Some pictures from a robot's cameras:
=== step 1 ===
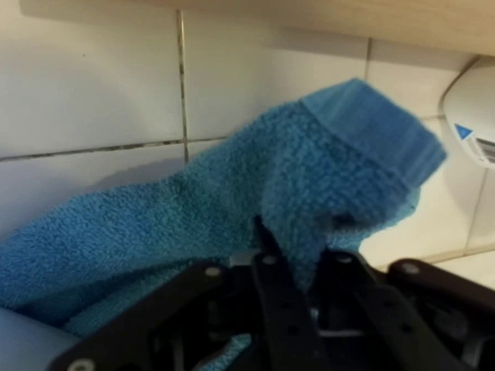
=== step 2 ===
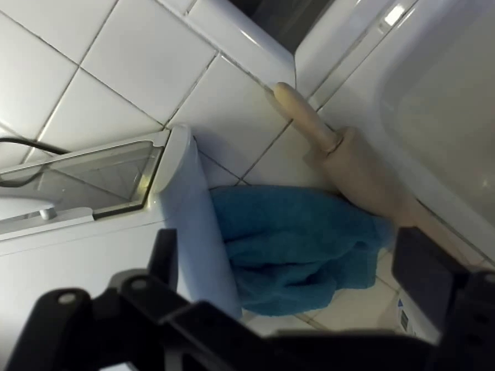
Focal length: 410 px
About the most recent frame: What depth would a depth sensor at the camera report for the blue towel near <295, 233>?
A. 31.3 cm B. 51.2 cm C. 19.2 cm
B
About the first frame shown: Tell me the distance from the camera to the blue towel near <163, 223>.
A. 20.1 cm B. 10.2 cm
A
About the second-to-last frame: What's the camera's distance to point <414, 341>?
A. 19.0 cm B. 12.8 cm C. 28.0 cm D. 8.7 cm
D
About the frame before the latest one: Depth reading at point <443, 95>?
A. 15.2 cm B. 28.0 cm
B
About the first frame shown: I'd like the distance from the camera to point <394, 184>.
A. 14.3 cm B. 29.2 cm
A
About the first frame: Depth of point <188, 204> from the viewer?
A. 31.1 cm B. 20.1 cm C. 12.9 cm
B
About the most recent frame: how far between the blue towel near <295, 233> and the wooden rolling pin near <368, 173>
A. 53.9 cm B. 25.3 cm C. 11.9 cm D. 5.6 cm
C
